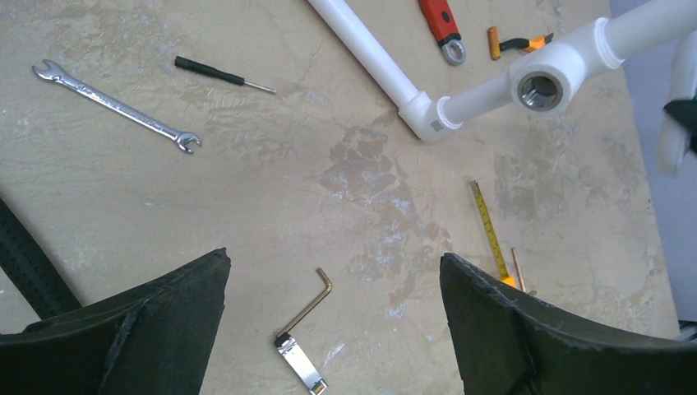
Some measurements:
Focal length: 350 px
fingertip advance needed to reach the tape measure near <480, 203> - 178 millimetres
the tape measure near <480, 203> L/R of the fingertips - right
distance, fingertips to the wrench near <54, 76> - 235 millimetres
